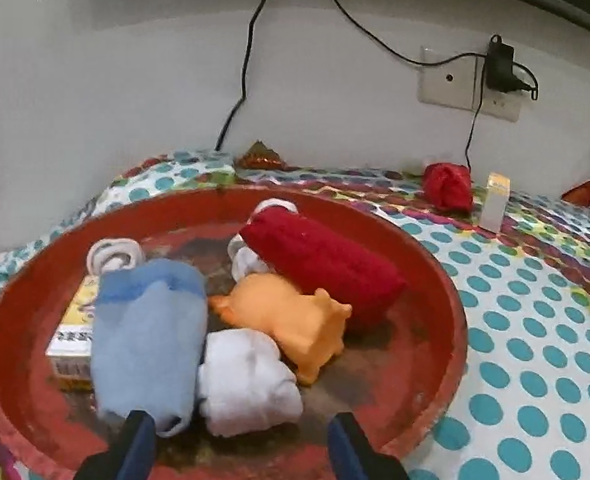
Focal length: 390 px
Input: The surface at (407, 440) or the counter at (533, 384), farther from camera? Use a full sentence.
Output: Of the surface at (407, 440) and the counter at (533, 384), the camera is farther from the counter at (533, 384).
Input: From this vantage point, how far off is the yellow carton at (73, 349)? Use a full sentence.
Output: The range from the camera to the yellow carton at (73, 349) is 18.8 centimetres.
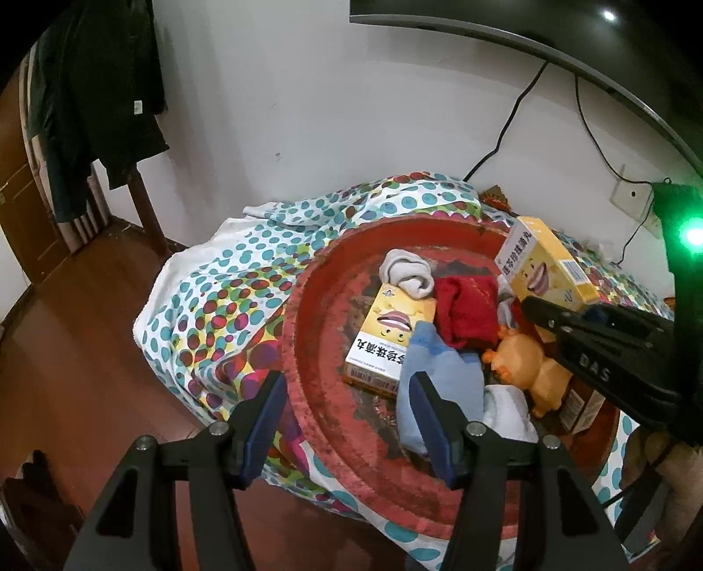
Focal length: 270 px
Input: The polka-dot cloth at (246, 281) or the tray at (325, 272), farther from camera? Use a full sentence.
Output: Of the polka-dot cloth at (246, 281) and the tray at (325, 272), the camera is farther from the polka-dot cloth.
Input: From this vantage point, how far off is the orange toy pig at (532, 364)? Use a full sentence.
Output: The range from the camera to the orange toy pig at (532, 364) is 16.5 centimetres.
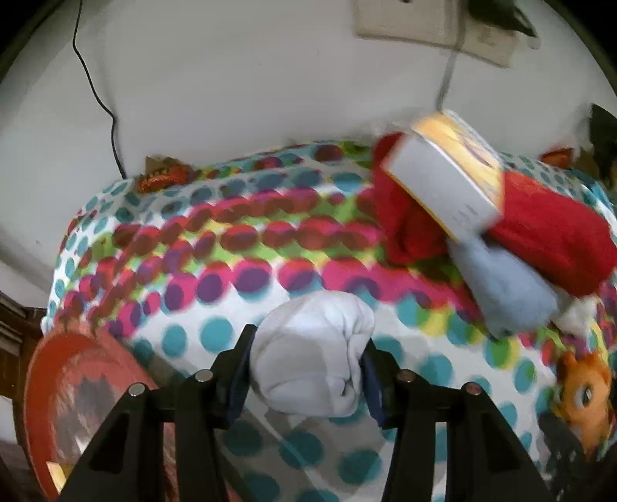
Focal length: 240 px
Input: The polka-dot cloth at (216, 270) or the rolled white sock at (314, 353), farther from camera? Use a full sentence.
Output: Of the polka-dot cloth at (216, 270) and the rolled white sock at (314, 353), the camera is farther from the polka-dot cloth.
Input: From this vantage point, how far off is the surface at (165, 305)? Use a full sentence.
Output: The range from the camera to the surface at (165, 305) is 15.1 centimetres.
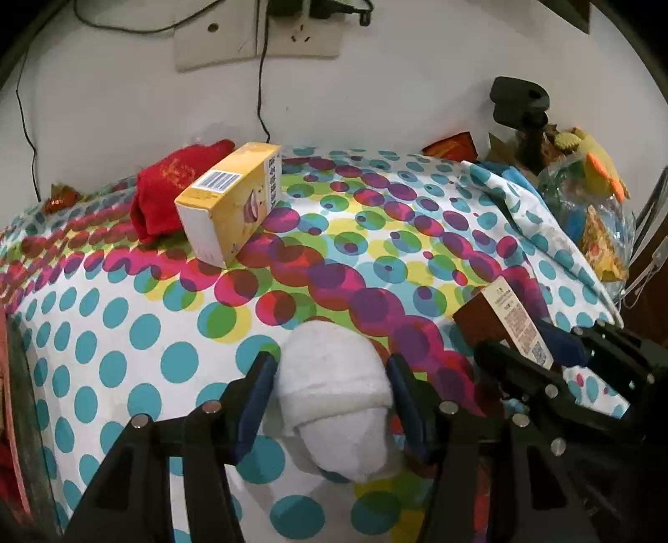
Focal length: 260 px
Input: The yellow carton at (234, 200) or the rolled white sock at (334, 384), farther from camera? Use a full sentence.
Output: Of the yellow carton at (234, 200) and the rolled white sock at (334, 384), the camera is farther from the yellow carton.
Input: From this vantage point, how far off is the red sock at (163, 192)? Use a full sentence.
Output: The range from the camera to the red sock at (163, 192) is 14.2 centimetres.
